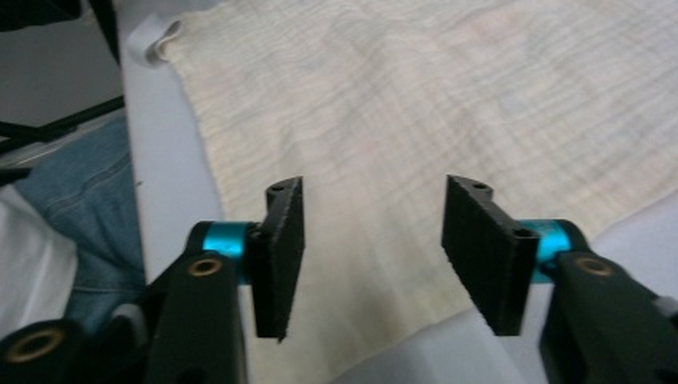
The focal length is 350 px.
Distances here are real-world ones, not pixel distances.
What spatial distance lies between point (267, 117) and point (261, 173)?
0.134 feet

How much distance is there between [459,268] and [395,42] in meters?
0.168

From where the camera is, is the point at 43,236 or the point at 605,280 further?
the point at 43,236

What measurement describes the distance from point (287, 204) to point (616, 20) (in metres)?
0.221

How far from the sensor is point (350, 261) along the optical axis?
0.141 metres

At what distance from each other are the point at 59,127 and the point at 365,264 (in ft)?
5.406

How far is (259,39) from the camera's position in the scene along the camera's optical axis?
0.821 ft

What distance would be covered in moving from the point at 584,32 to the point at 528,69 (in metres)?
0.044

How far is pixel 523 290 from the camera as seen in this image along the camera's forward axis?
71 millimetres

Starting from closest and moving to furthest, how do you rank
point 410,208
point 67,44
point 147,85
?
point 410,208 → point 147,85 → point 67,44

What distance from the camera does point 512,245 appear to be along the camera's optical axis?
6.9cm

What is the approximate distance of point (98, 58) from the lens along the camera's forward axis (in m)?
1.551

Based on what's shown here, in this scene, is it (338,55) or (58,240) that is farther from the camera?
(58,240)

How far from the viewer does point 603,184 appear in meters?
0.139

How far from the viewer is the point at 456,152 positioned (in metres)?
0.161

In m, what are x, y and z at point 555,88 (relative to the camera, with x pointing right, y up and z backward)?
(0.109, 0.051, -0.173)

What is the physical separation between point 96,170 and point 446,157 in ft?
1.051

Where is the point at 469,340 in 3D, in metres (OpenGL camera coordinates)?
(0.044, -0.050, -0.117)

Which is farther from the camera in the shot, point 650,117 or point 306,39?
point 306,39

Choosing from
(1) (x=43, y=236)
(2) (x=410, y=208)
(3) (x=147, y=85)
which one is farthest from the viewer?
(1) (x=43, y=236)

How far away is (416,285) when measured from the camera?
131mm

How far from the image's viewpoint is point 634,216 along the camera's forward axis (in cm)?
13.0

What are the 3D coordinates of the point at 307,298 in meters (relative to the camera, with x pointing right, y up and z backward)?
(-0.012, -0.042, -0.136)
